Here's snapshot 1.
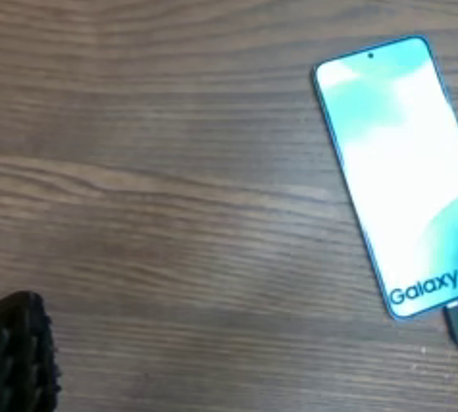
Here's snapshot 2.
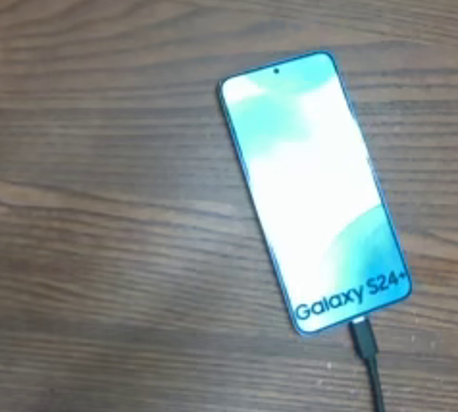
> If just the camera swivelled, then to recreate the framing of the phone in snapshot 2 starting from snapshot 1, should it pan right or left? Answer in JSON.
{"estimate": "right"}
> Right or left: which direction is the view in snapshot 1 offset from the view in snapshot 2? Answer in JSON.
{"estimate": "left"}
